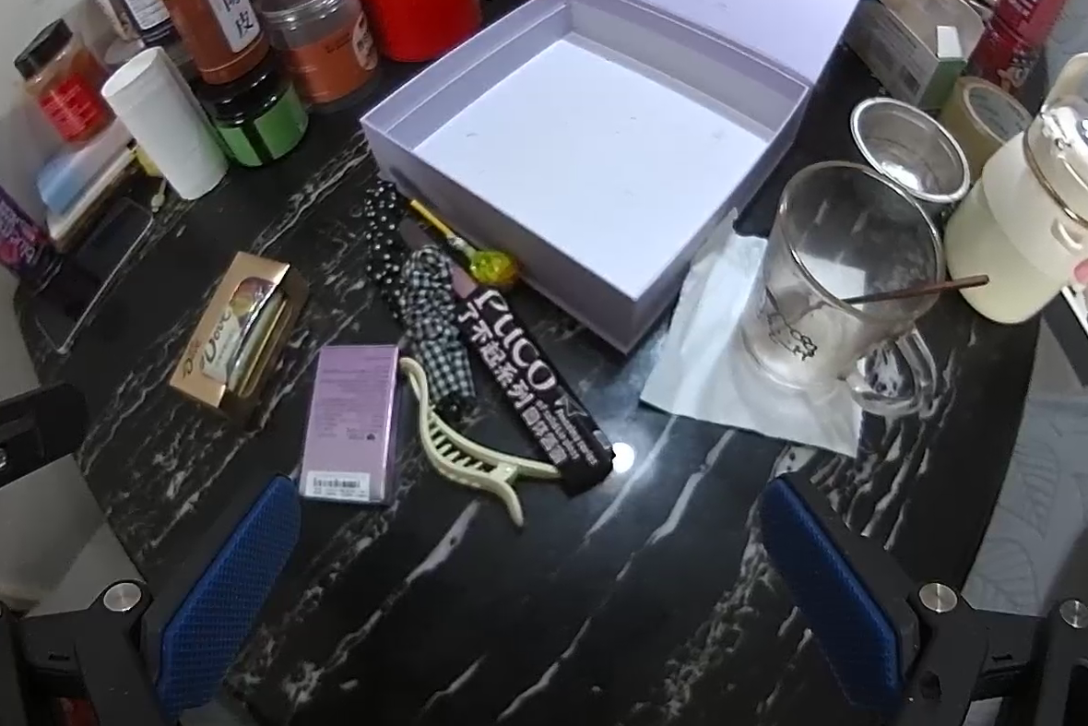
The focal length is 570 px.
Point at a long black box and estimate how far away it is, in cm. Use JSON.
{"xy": [538, 380], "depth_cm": 28.9}
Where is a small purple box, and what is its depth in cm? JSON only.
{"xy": [351, 426], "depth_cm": 29.7}
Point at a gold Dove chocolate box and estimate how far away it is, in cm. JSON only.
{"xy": [239, 334], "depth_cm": 30.6}
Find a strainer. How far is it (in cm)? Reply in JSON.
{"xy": [912, 159], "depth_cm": 35.5}
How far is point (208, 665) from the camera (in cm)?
6.4
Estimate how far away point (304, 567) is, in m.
0.28
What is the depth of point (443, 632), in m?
0.26
